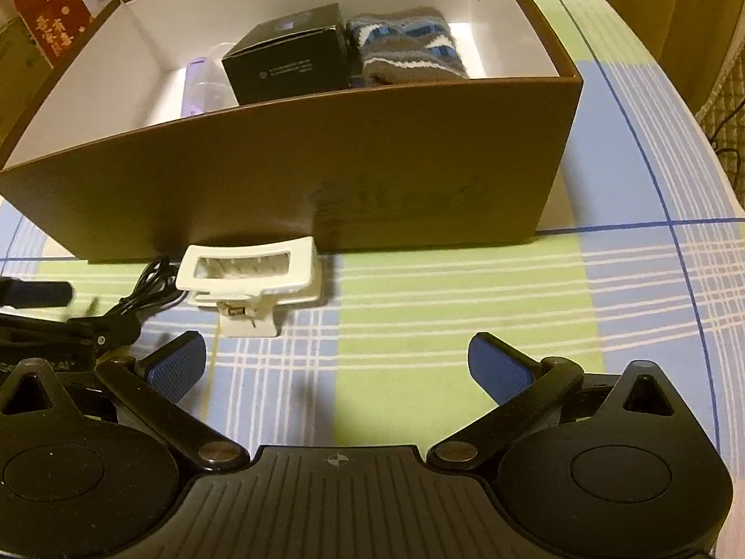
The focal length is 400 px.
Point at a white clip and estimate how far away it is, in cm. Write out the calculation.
Location: (244, 283)
Endpoints: (246, 247), (253, 337)
Size in the image = √((253 − 246)² + (337 − 247)²) = 90 px
True size ≈ 5.3 cm
Distance = focal length × true size / size in the image = 400 × 5.3 / 90 = 23.6 cm
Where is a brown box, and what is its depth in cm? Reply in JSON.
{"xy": [450, 163], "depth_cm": 16.7}
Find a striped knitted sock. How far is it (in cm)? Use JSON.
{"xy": [405, 46], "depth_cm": 27.1}
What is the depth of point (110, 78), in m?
0.321
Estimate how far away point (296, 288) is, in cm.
21.4
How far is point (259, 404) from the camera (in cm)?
20.8
